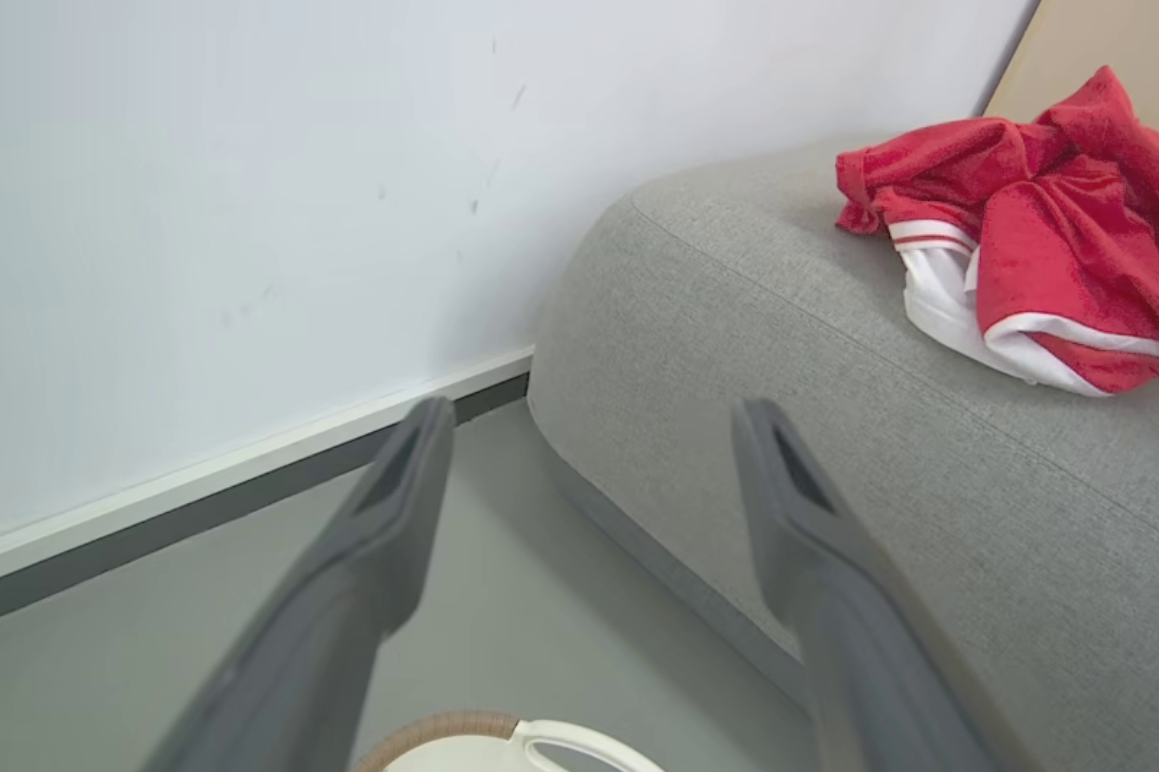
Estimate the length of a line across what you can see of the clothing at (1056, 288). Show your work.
Actual size: about 16.9 cm
Edge pixels: (1000, 118), (1092, 396)
Apparent size = sqrt((1092 - 1000)^2 + (396 - 118)^2) = 293 px
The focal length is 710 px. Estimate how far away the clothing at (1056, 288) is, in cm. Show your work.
Distance from the camera = focal length * actual size / apparent size = 710 * 16.9 / 293 = 41.0 cm
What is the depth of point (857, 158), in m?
0.46
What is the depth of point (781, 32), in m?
0.76
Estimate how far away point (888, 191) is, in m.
0.45
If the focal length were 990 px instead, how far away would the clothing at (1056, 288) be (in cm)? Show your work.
Distance from the camera = focal length * actual size / apparent size = 990 * 16.9 / 293 = 57.1 cm
